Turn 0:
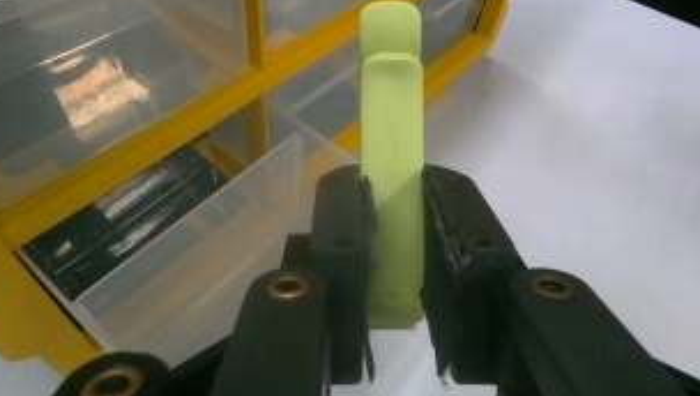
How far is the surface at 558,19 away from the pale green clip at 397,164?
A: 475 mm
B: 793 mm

A

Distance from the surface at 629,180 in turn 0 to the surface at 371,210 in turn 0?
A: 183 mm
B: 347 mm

B

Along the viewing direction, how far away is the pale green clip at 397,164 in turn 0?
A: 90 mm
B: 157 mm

A

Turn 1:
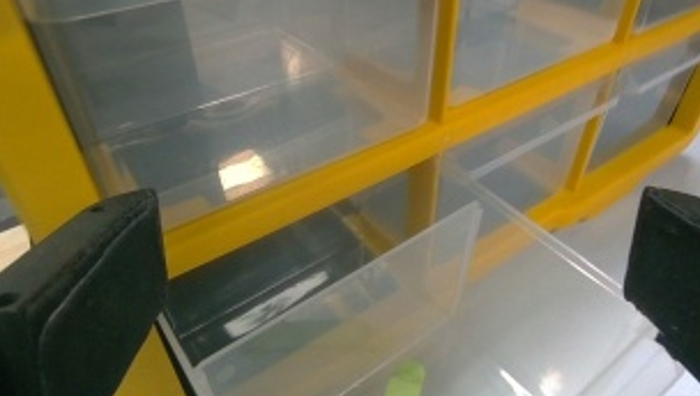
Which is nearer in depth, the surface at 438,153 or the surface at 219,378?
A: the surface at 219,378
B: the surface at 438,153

A

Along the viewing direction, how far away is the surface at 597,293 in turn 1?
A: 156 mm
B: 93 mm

A

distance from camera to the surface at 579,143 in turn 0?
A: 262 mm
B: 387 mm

B

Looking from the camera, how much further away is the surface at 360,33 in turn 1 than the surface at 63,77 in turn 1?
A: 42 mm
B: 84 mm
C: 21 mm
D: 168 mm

A

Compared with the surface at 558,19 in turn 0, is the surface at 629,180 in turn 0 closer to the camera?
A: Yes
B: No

A

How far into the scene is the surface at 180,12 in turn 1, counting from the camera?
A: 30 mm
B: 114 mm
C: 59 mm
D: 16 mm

B

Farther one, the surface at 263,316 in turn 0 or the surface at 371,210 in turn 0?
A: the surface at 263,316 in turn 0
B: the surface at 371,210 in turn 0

B

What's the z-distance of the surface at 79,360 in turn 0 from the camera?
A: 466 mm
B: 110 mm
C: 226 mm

C

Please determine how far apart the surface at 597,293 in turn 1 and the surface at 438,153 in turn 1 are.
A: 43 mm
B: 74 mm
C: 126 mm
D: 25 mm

B

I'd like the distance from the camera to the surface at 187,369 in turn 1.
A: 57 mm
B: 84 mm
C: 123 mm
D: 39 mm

C

